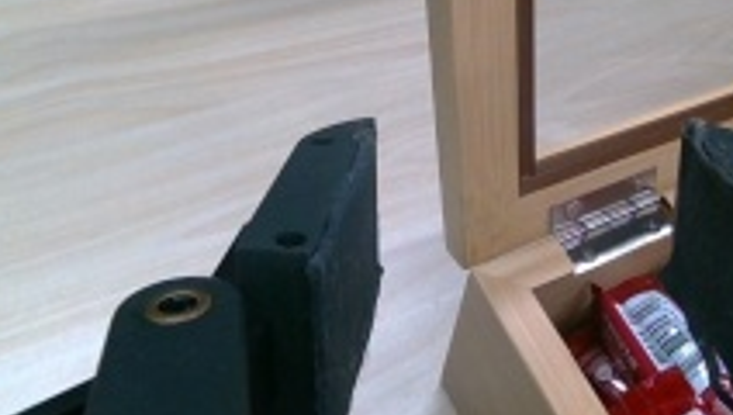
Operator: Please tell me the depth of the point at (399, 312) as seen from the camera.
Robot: 27.6 centimetres
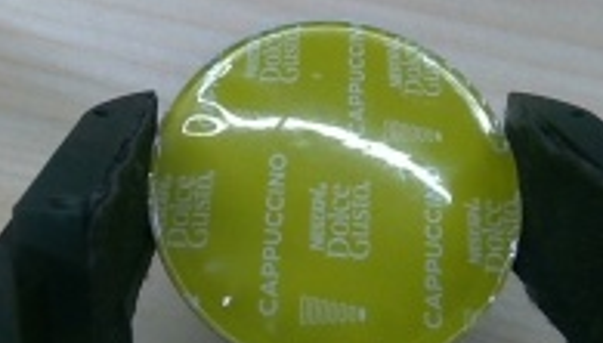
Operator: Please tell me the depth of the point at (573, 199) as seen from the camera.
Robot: 8.0 centimetres
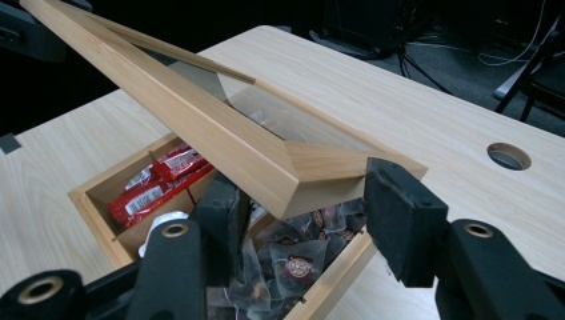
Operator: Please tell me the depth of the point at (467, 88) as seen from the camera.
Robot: 151.2 centimetres
